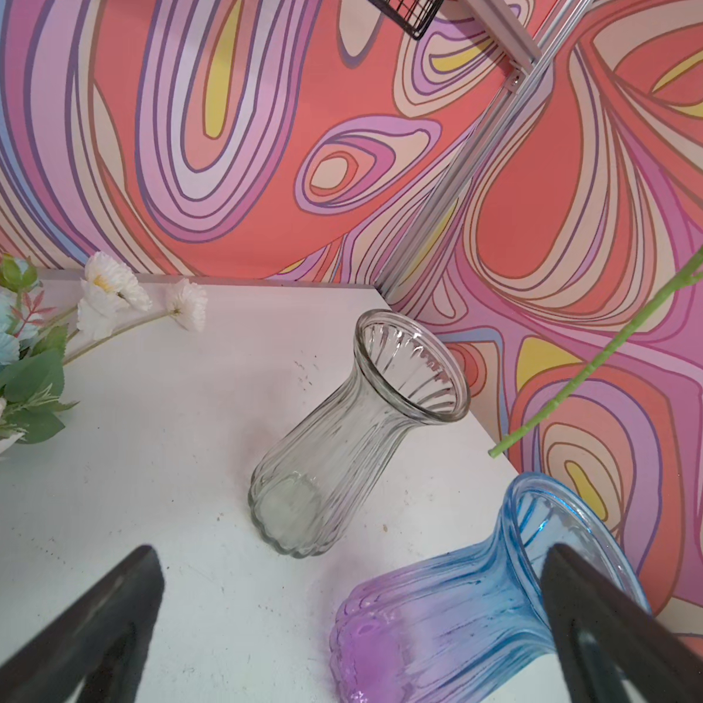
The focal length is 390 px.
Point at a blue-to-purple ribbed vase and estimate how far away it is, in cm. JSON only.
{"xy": [439, 628], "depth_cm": 25.2}
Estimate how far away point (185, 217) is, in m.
0.521
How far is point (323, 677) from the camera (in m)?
0.316
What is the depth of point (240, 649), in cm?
30.0
